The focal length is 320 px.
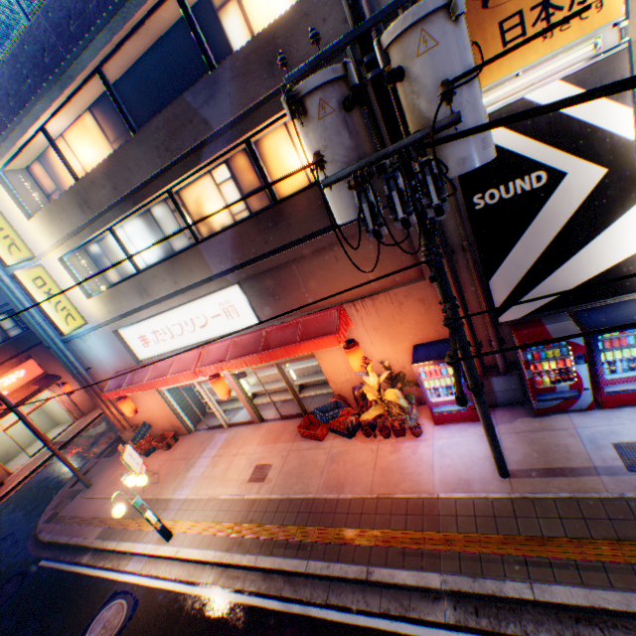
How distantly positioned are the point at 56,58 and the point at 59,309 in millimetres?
7644

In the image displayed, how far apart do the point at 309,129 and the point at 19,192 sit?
12020mm

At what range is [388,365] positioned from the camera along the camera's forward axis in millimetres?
8492

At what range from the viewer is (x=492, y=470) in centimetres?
684

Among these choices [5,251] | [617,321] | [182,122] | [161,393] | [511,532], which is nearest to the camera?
[511,532]

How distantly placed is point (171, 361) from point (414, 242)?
9133mm

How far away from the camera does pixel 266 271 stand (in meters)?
9.15

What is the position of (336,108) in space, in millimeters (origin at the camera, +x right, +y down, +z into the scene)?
(209, -2378, 3615)

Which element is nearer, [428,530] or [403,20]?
[403,20]

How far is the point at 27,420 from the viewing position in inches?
483

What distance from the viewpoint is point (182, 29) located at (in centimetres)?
756

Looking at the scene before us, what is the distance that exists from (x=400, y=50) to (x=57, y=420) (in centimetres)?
3039

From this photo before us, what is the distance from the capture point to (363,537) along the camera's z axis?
6.78m

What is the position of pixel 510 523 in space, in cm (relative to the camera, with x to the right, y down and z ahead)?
(354, 378, 586)

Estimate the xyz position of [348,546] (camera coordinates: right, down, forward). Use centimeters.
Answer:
(64, 484, 675)

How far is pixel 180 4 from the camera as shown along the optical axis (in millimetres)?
6586

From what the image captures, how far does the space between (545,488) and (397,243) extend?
20.3 ft

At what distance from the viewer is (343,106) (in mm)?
3570

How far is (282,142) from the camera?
807cm

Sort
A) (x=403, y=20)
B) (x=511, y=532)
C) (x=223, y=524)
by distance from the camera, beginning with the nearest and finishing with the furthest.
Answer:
(x=403, y=20)
(x=511, y=532)
(x=223, y=524)

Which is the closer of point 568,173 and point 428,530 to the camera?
point 568,173

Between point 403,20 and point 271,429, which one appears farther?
point 271,429

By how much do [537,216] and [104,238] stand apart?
1296 cm
